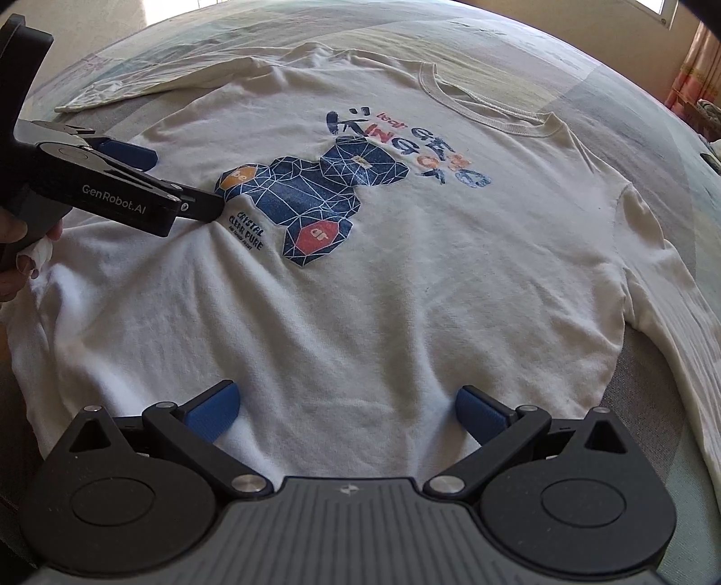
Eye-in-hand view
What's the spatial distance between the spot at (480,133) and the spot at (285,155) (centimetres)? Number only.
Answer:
17
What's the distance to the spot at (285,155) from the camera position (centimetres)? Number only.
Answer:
22
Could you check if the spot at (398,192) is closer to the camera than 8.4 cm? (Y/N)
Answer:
N
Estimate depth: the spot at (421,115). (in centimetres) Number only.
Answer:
26
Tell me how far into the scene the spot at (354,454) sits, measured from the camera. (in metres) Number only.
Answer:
0.13
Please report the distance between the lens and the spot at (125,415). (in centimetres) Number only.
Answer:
13
